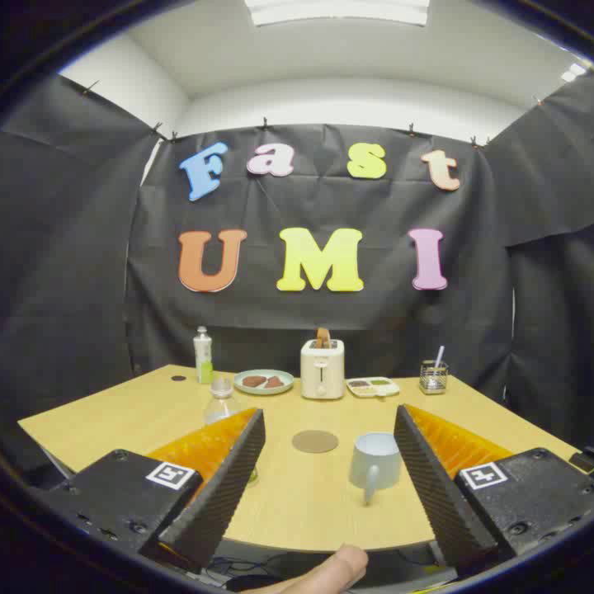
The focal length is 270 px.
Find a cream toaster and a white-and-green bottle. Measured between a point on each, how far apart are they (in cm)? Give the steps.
Cream toaster: pixel (322, 369), depth ≈ 71.8 cm
White-and-green bottle: pixel (203, 355), depth ≈ 76.4 cm
Offset in the image plane ≈ 38.9 cm
Depth offset = 76.4 - 71.8 = 4.6 cm
Distance = √(offset in the image plane² + depth offset²) = √(38.9² + 4.6²) = 39.2 cm
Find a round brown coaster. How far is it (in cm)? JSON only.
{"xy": [315, 440], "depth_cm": 45.1}
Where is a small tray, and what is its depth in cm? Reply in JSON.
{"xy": [373, 386], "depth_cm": 80.6}
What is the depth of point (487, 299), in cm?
106.7
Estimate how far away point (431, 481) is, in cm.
7.2
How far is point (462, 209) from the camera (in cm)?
108.2
